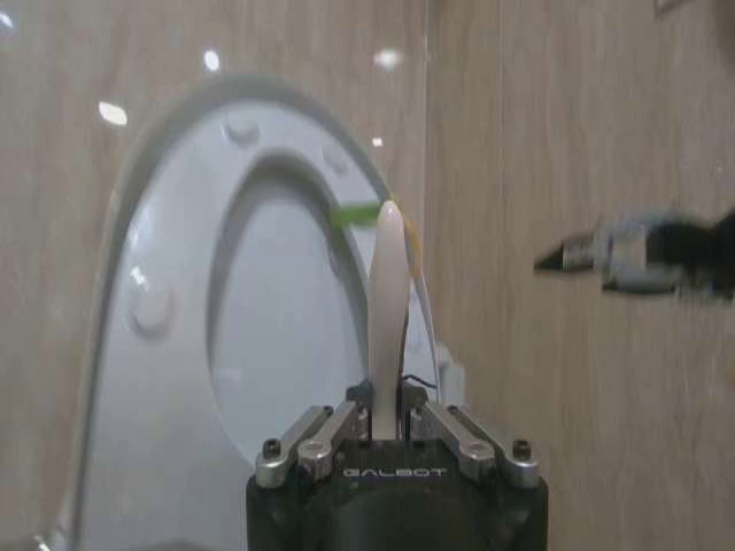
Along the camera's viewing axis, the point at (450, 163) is 95.7 cm out.
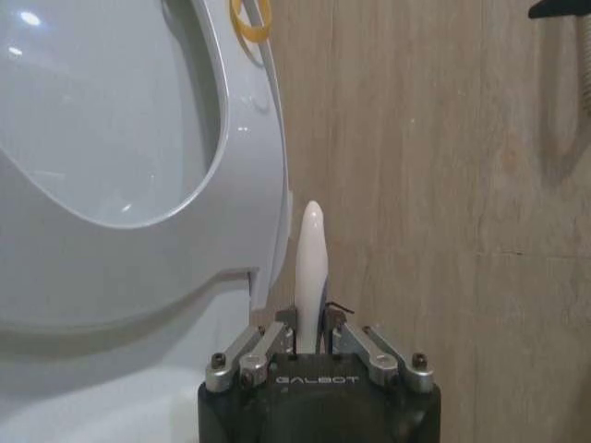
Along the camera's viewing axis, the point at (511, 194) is 46.0 cm out.
